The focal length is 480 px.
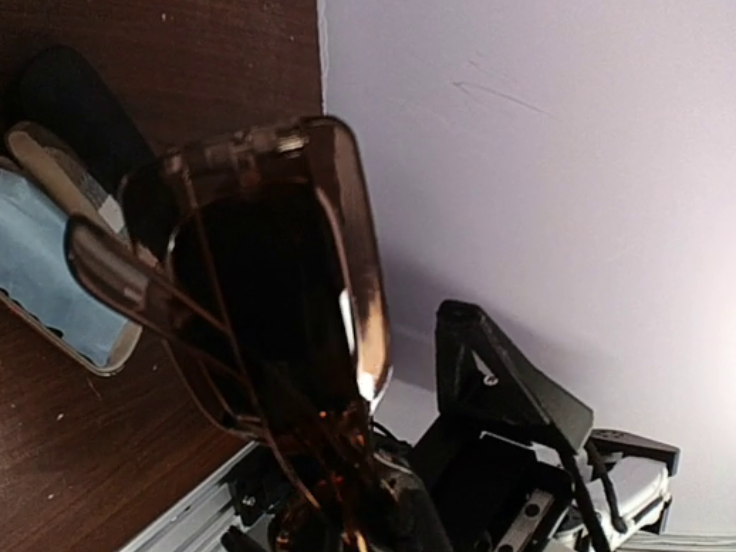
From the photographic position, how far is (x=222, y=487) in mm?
401

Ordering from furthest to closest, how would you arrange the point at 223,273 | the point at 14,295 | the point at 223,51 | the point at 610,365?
the point at 610,365
the point at 223,51
the point at 14,295
the point at 223,273

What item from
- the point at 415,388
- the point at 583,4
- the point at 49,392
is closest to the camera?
the point at 49,392

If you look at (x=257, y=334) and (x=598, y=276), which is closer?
(x=257, y=334)

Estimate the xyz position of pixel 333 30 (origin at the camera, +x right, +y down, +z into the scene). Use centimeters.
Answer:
(-4.6, -32.8, 58.1)

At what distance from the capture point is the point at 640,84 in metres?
0.454

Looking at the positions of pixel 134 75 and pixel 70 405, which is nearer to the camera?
pixel 70 405

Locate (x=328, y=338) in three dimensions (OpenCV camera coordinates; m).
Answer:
(-0.007, 0.011, 0.083)

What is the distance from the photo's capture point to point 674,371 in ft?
1.687

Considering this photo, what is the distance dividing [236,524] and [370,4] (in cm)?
62.6

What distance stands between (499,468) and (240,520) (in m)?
0.336

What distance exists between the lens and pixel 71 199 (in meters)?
0.201

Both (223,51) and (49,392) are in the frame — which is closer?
(49,392)

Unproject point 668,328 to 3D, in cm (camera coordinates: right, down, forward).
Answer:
(36.9, 6.6, 50.7)

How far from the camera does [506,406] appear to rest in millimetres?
176

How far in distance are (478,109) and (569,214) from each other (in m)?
0.165

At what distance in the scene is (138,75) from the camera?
0.969 feet

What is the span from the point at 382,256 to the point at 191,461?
364 millimetres

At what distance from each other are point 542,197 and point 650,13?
263 millimetres

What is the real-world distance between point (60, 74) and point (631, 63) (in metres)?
0.545

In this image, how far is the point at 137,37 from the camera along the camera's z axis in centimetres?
28.9

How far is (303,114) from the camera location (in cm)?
50.6

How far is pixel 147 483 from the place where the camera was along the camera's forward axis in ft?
1.049
